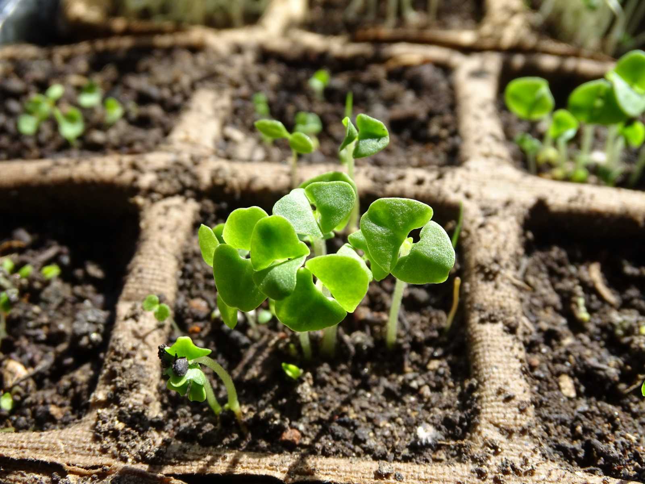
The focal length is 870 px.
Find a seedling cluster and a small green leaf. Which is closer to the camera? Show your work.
Seedling cluster: at (69, 115), depth ≈ 17.9 cm
Small green leaf: at (392, 227), depth ≈ 11.5 cm
Compare the depths: 11.5 < 17.9
Closer: small green leaf
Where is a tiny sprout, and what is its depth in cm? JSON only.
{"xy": [194, 376], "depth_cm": 11.7}
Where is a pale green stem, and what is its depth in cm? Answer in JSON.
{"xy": [395, 313], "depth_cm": 13.5}
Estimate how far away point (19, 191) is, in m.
0.16
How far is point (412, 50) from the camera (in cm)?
19.7
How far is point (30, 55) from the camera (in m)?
0.20
